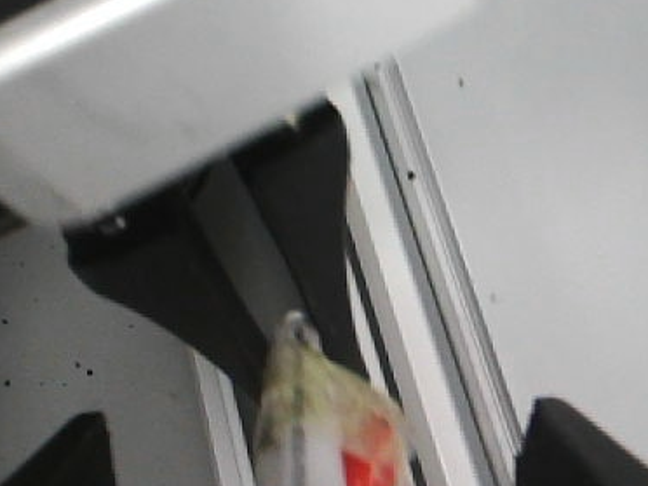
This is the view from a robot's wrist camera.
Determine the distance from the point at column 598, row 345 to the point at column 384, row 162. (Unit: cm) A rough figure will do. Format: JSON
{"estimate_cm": 14}
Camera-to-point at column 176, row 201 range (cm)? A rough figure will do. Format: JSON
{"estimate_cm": 17}
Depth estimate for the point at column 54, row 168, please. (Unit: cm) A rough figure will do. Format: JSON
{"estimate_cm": 9}
